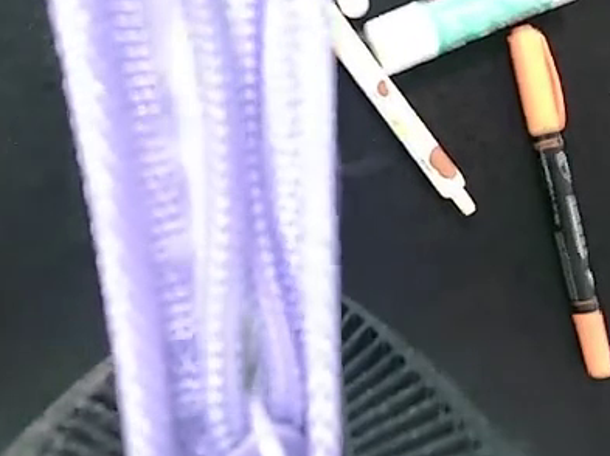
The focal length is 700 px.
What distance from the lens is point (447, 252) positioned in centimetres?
27.5

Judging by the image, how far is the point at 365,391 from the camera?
0.103 metres

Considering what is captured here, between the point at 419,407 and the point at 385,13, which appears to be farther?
the point at 385,13

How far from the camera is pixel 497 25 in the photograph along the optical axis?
265mm

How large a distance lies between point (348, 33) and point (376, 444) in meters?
0.198

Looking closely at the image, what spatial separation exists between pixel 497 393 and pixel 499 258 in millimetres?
53

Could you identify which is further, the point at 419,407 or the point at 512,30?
the point at 512,30

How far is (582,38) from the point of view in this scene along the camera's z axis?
276 millimetres

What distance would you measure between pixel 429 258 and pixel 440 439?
0.605 ft

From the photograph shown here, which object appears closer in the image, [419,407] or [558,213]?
[419,407]

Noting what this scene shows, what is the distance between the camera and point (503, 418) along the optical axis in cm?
28.0

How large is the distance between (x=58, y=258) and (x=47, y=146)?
41 millimetres

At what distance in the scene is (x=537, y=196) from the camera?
0.909 feet

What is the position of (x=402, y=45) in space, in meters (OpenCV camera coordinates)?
(0.036, -0.068, 0.259)

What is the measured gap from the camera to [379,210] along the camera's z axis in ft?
0.890

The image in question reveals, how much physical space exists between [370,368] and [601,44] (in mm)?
221

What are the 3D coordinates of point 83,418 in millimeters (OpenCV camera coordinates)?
(-30, 26, 97)

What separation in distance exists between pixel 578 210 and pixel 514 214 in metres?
0.025

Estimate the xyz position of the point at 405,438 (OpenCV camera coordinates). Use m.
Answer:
(0.013, 0.028, 0.094)

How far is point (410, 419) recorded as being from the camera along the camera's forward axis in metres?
0.097

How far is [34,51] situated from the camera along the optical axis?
25.8cm
